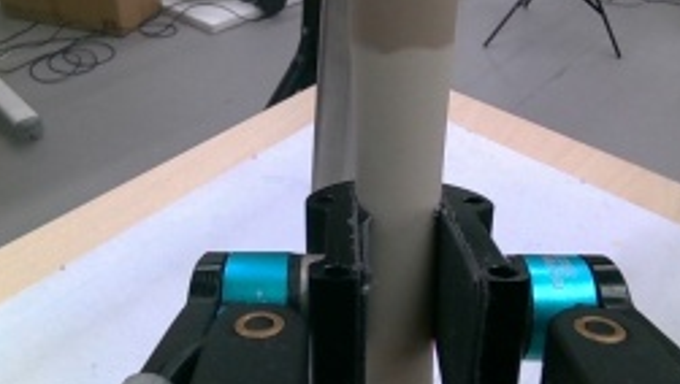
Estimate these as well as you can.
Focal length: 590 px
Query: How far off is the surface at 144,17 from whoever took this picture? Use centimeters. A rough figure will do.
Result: Approximately 231 centimeters.
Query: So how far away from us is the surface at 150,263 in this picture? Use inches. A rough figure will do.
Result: Approximately 17 inches.
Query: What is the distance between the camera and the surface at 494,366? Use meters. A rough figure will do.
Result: Approximately 0.08 meters.
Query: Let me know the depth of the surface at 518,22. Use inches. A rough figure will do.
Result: Approximately 105 inches.
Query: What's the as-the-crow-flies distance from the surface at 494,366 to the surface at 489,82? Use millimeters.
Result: Approximately 2195 millimeters.
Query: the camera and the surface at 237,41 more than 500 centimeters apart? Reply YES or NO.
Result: NO.
